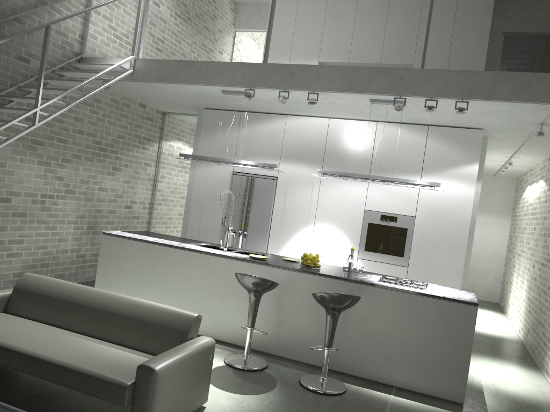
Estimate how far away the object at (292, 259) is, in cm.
575.2
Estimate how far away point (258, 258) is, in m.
5.456
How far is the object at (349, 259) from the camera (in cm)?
549.7
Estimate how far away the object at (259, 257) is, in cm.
546.3
